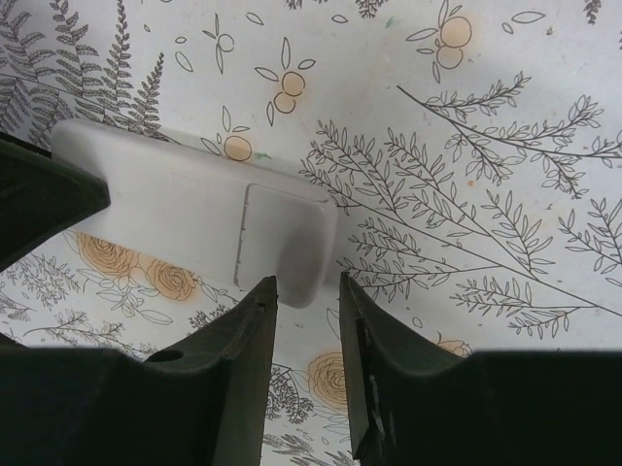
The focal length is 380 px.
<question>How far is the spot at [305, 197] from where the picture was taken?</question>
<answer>15.1 cm.</answer>
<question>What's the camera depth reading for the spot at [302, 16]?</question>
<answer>14.0 cm.</answer>
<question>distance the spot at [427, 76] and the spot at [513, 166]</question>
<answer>4.6 cm.</answer>
